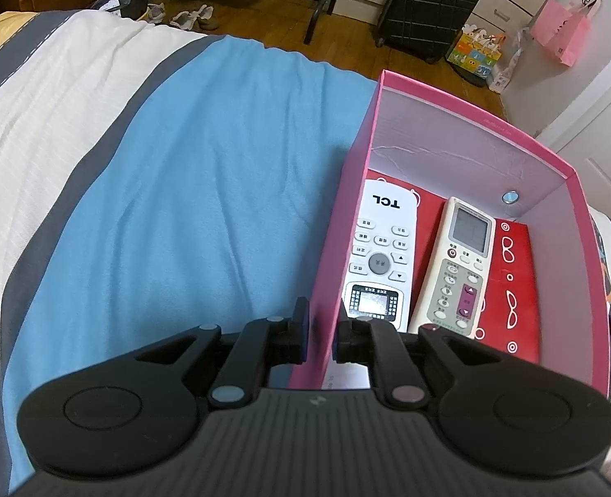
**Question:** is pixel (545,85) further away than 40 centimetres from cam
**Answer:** yes

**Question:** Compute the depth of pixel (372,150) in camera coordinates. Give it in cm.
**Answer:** 26.8

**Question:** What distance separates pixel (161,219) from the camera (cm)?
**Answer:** 23.2

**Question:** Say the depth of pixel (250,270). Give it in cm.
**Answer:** 23.4

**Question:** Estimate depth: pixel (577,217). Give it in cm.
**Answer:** 19.6

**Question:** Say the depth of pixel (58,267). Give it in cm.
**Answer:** 19.0

